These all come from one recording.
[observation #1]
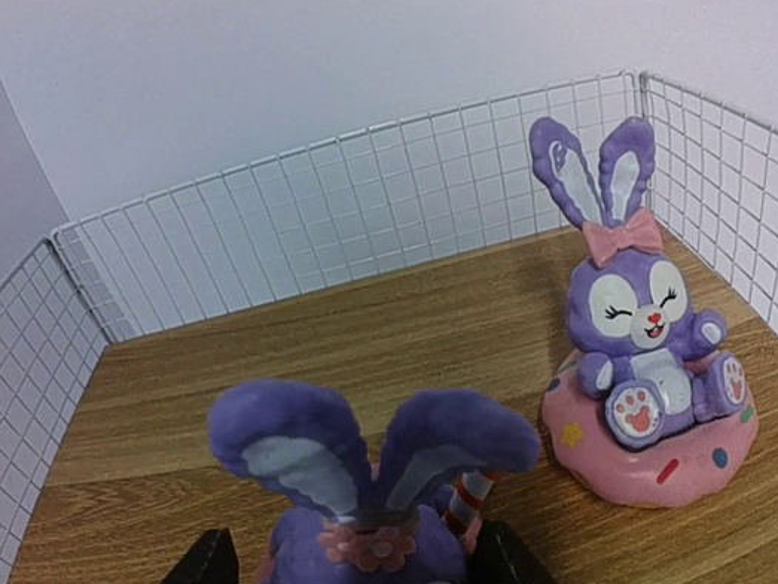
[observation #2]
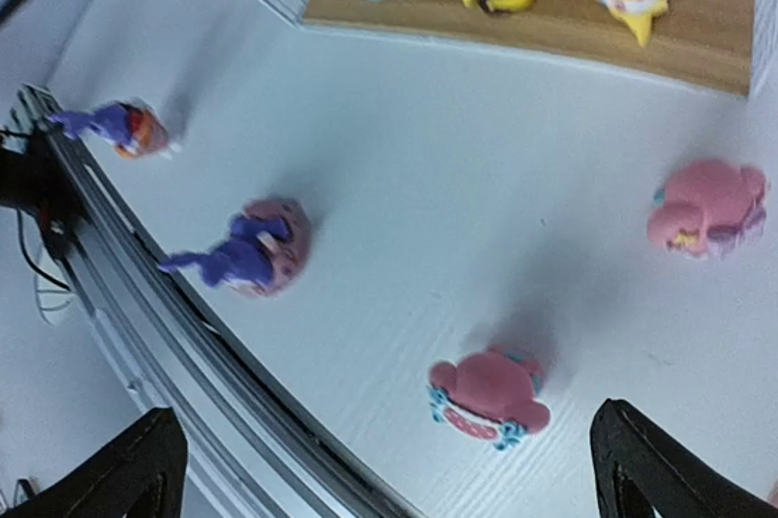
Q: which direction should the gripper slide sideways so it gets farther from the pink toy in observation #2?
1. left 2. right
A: 1
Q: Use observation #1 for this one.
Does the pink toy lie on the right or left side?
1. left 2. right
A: 2
